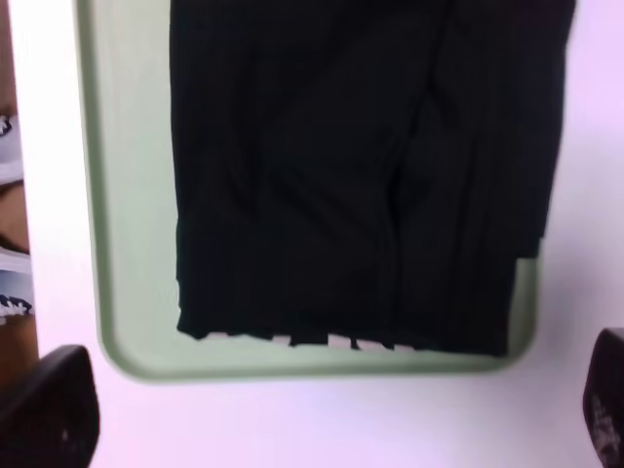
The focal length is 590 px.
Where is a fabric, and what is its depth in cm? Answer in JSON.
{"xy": [367, 143], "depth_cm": 35.1}
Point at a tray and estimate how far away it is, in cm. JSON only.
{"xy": [122, 33], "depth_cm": 34.5}
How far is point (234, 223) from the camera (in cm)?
35.2
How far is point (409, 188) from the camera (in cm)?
35.9
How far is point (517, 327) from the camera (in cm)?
38.0
